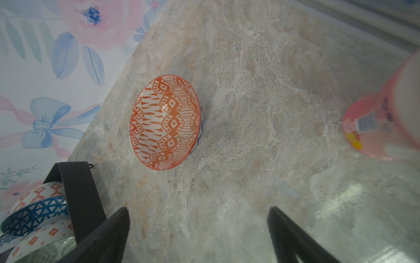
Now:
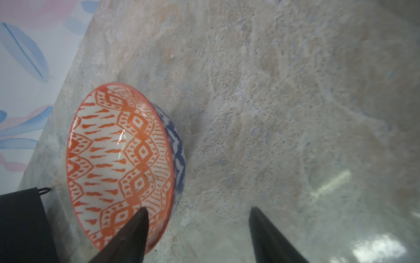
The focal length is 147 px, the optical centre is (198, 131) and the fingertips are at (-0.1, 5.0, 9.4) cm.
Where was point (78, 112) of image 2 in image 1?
[140, 93]
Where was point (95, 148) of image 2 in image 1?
[145, 118]
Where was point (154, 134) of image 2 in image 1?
[182, 110]
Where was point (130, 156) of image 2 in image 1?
[165, 127]
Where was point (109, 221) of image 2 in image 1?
[155, 159]
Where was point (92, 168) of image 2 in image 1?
[143, 130]
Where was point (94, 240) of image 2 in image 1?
[148, 165]
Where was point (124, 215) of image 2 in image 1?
[163, 158]
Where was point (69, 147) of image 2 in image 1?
[132, 115]
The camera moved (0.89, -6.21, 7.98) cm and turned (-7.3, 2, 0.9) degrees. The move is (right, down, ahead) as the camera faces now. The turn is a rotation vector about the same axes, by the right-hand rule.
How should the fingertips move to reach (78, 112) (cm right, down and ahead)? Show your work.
In image 1: (140, 93)
Lens distortion: small
With the camera's turn undone = (140, 93) rotated by (7.3, -2, -0.9) degrees = (131, 73)
Disparity in x = 131 - 78 = 53 px
Pixels from centre = 131 - 198 = -67 px
Depth = (focal length · move right - pixels from centre · move ahead) / disparity = (147 · 0.89 - (-67) · 7.98) / 53 = (130.83 - (-534.66)) / 53 = 665.49 / 53 = 12.6 cm
Right of the camera = (x - centre x) · depth / focal length = (78 - 198) · 12.6 / 147 = -10.3 cm
Down from the camera = (y - centre y) · depth / focal length = (112 - 131) · 12.6 / 147 = -1.6 cm
Offset = (right, down, depth) - fingertips = (-10.3, -1.6, 12.6) - (-0.1, 5.0, 9.4) = (-10.2, -6.6, 3.2) cm
Between the fingers? no
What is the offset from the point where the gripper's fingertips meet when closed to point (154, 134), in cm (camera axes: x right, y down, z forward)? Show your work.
In image 1: (182, 110)
Lens distortion: small
With the camera's turn undone = (182, 110) rotated by (7.3, -2, -0.9) degrees = (176, 91)
Disparity in y = 91 - 134 = -43 px
Pixels from centre = 91 - 131 = -40 px
Depth = (focal length · move down - pixels from centre · move ahead) / disparity = (147 · (-6.21) - (-40) · 7.98) / (-43) = (-912.87 - (-319.2)) / (-43) = -593.67 / (-43) = 13.8 cm
Right of the camera = (x - centre x) · depth / focal length = (154 - 198) · 13.8 / 147 = -4.1 cm
Down from the camera = (y - centre y) · depth / focal length = (134 - 131) · 13.8 / 147 = 0.3 cm
Offset = (right, down, depth) - fingertips = (-4.1, 0.3, 13.8) - (-0.1, 5.0, 9.4) = (-4.0, -4.7, 4.4) cm
Between the fingers? no
